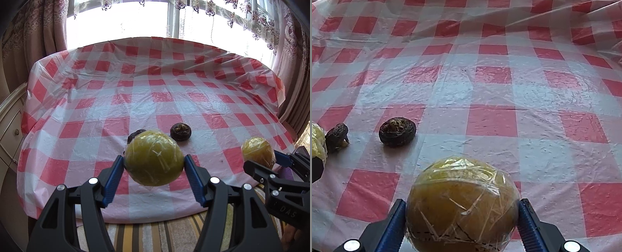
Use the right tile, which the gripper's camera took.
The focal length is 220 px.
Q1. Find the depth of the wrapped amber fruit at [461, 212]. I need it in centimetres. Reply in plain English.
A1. Seen from the camera, the wrapped amber fruit at [461, 212] lies at a depth of 9.0 centimetres.

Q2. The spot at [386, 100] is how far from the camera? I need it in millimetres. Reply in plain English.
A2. In camera coordinates, the spot at [386, 100] has a depth of 296 millimetres.

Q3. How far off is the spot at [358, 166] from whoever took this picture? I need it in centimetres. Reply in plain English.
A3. The z-distance from the camera to the spot at [358, 166] is 21.0 centimetres.

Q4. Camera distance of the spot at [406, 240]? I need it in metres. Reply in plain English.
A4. The depth of the spot at [406, 240] is 0.149 metres.

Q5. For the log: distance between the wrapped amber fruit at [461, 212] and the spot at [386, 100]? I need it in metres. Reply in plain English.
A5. Straight-line distance, the wrapped amber fruit at [461, 212] to the spot at [386, 100]: 0.247 metres.

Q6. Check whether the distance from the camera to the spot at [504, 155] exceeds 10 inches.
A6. No.

